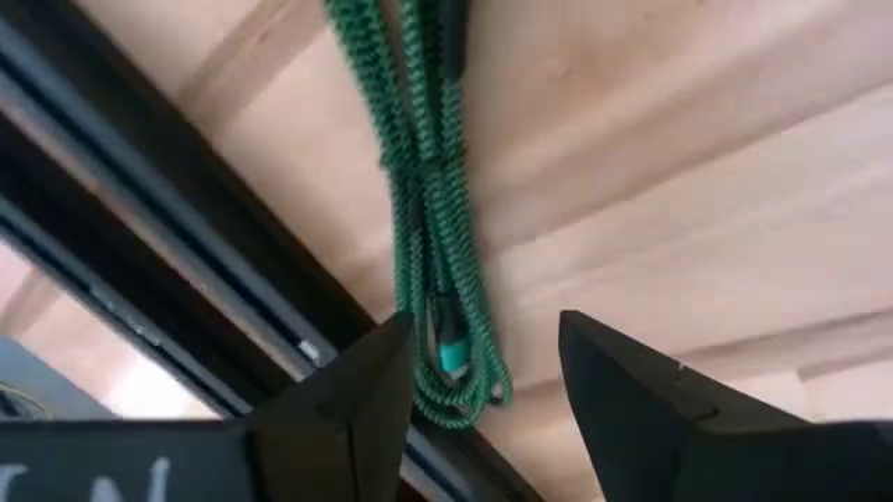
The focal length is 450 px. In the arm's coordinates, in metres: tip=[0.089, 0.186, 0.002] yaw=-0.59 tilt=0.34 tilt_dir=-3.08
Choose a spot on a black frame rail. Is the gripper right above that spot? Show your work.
Black frame rail: pixel (73, 82)
Going straight down, the gripper lands at: (500, 305)
Offset right in the picture ≈ -0.091 m
Offset up in the picture ≈ 0.056 m
Picture right, in the arm's axes = (cos(yaw), sin(yaw)) = (cos(-0.59), sin(-0.59)) = (0.831, -0.556)
Picture up, in the arm's axes = (-sin(yaw), cos(yaw)) = (0.556, 0.831)
Move = offset right × picture right + offset up × picture up = -0.091 × (0.831, -0.556) + 0.056 × (0.556, 0.831) = (-0.044, 0.097) m
New position = tip + move = (0.089, 0.186) + (-0.044, 0.097) = (0.045, 0.283) m
Distance to move = √((-0.044)² + 0.097²) = 0.107 m
Lined up (within 0.02 m)? 0.107 ≥ 0.02, so no
